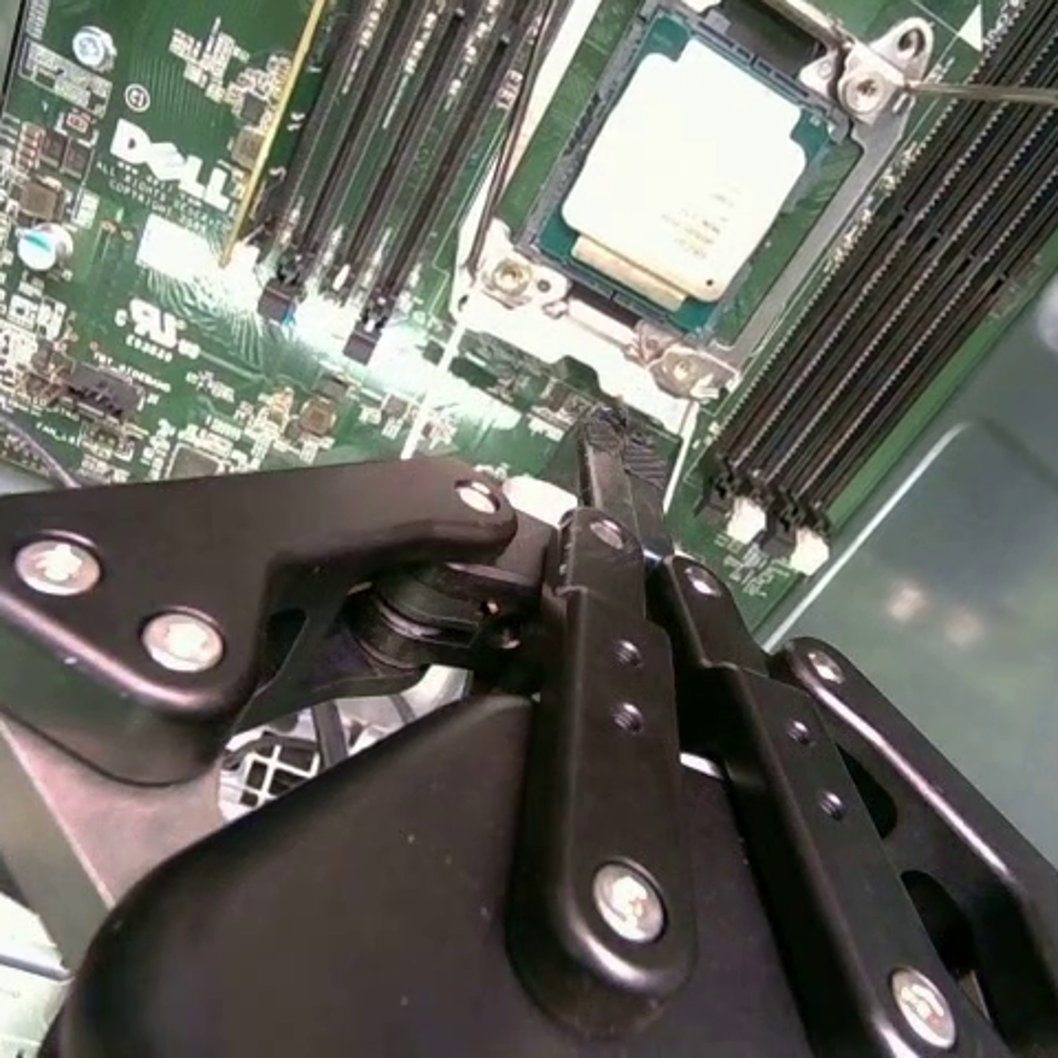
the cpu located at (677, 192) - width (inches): 1.7
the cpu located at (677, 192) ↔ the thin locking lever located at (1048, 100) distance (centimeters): 7.1
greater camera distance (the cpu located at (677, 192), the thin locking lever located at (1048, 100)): cpu
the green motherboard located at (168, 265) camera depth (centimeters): 20.2
